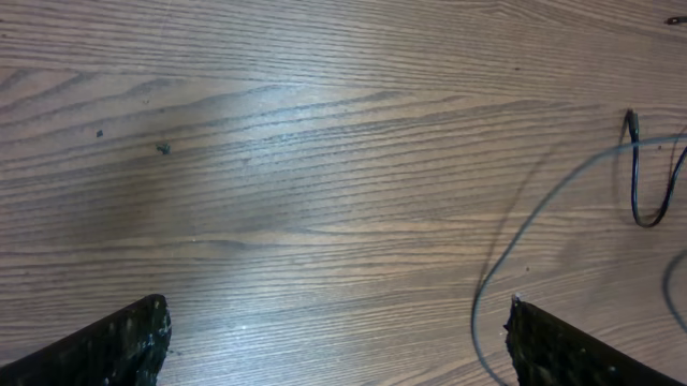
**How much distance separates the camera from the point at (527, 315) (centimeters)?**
8.8 cm

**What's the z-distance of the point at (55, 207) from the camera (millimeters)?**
245 mm

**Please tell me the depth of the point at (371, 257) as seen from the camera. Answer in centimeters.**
33.1 cm

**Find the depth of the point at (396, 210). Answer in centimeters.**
33.3 cm

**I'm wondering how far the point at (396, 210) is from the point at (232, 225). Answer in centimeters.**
14.9 cm

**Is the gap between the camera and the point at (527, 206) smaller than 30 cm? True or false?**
false

